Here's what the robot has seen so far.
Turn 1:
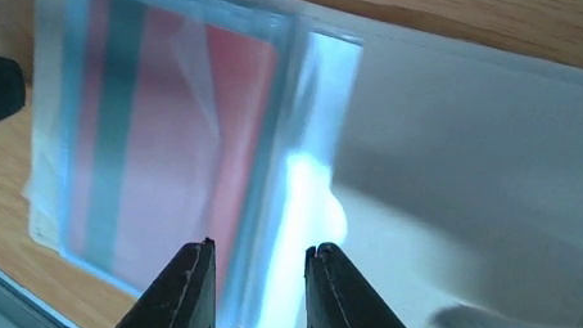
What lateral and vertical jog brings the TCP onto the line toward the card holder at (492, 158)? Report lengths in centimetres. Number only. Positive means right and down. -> (4.9, -1.3)
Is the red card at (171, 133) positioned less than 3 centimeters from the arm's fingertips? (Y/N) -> N
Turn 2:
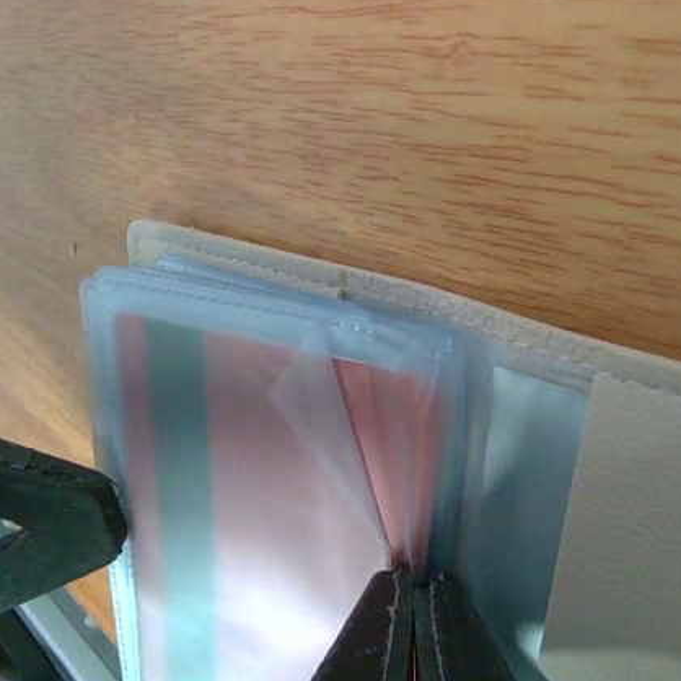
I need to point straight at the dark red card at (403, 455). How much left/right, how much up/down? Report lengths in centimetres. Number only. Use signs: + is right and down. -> (-0.2, -2.6)
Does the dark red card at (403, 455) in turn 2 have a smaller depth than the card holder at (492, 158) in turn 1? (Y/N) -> Y
